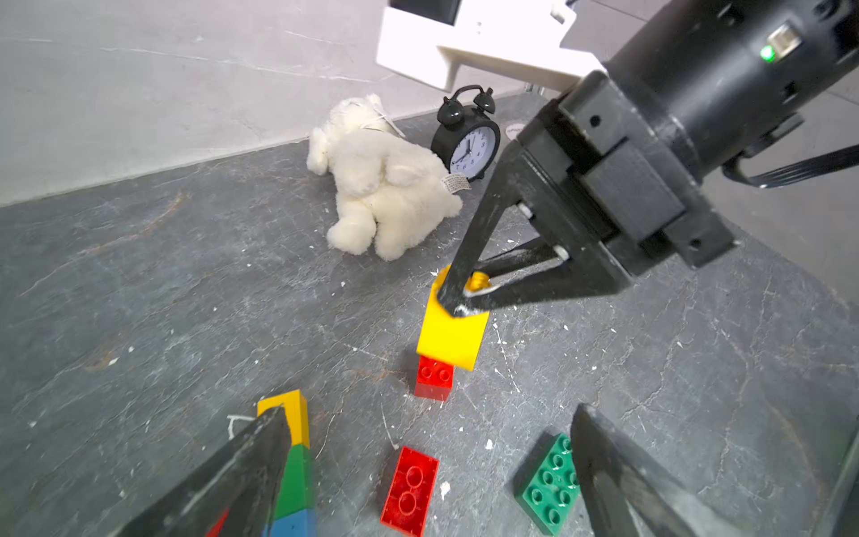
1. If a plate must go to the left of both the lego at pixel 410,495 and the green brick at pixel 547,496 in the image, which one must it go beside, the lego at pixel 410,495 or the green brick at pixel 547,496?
the lego
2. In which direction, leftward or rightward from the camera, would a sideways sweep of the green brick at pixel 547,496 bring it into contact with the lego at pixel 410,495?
leftward
